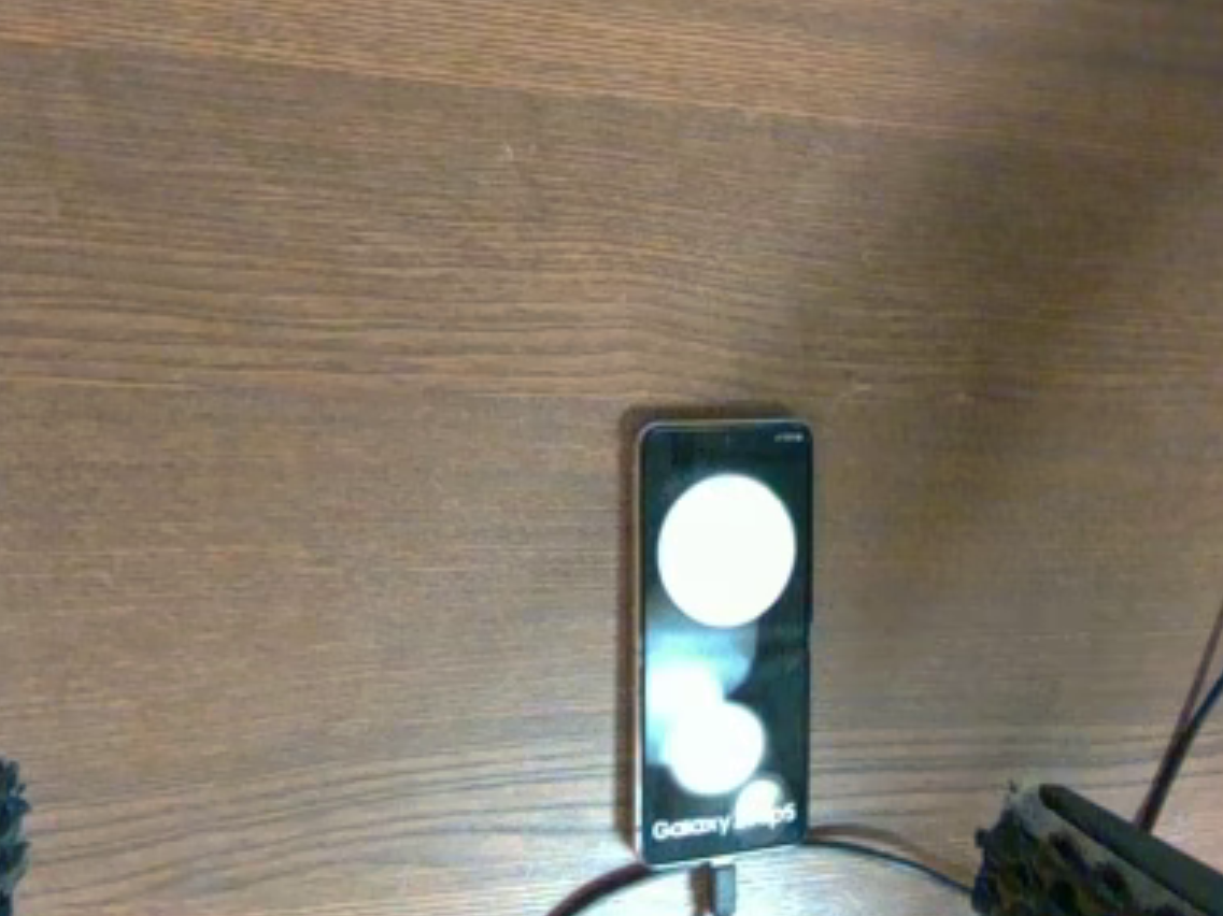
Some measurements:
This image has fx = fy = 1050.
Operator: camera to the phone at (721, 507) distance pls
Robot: 38.2 centimetres
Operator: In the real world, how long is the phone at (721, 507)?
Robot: 16.3 centimetres
